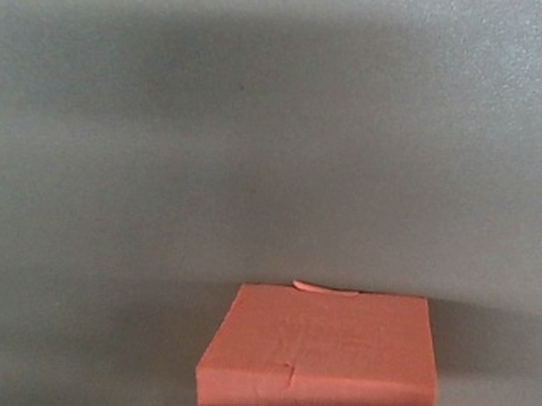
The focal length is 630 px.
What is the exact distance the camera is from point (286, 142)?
0.198m

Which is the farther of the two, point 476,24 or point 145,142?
point 145,142

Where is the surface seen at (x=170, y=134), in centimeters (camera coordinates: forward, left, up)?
(20.4, 3.1, 2.2)

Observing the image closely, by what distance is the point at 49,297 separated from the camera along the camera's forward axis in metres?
0.224

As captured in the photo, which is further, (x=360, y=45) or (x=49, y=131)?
(x=49, y=131)

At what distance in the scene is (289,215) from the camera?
0.204 meters

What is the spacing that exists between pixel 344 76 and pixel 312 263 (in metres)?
0.062

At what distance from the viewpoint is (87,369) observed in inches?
9.03

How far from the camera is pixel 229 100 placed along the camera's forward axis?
0.198 m

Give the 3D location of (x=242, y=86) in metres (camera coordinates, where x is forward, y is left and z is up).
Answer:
(0.197, 0.008, 0.036)

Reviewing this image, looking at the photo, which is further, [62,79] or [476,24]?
[62,79]

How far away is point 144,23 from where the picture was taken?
0.648 feet

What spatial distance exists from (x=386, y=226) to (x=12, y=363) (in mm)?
142

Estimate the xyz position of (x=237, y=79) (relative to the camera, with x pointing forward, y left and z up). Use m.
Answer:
(0.197, 0.010, 0.038)

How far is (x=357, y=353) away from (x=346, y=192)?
54mm

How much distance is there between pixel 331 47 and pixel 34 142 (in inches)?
3.95

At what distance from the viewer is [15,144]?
213 millimetres

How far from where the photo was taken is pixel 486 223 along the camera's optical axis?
0.194m

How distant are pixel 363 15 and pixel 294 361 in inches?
4.04

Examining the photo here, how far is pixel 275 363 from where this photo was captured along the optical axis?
165mm

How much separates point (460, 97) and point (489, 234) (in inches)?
1.77
